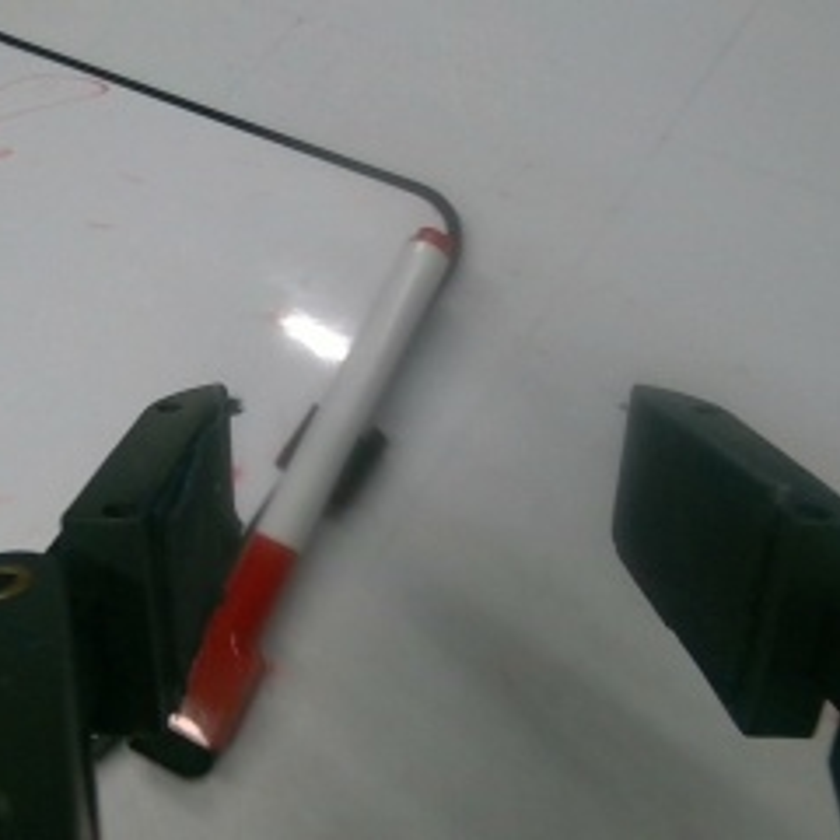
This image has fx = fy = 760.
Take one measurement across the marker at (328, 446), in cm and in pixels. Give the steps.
Physical size ≈ 12.3 cm
Endpoints: (193, 740), (429, 228)
Size in pixels = sqrt((429 - 193)^2 + (740 - 228)^2) = 564 px
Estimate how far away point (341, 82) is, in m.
0.222
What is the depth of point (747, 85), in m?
0.198
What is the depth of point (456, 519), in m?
0.156
